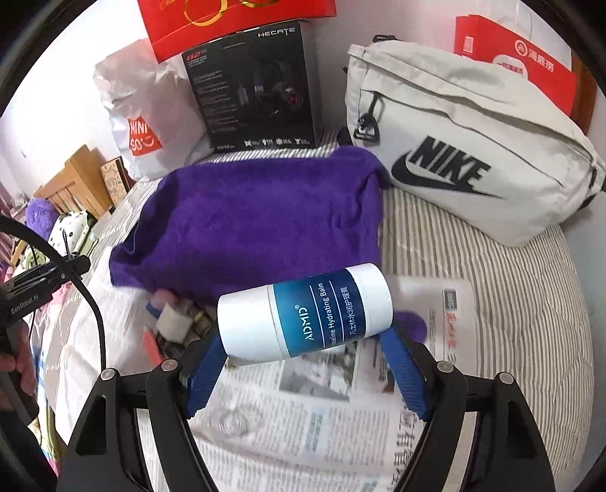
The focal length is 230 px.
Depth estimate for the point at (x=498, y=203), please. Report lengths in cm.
Roughly 19.3 cm.
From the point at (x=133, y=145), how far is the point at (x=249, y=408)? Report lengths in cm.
Roughly 47.1 cm.
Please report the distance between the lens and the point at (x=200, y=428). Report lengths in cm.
Roughly 15.2 cm.
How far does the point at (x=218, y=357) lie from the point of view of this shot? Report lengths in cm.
Roughly 8.5 cm.
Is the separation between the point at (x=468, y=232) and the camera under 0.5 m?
Yes.
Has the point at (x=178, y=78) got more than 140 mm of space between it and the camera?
Yes.
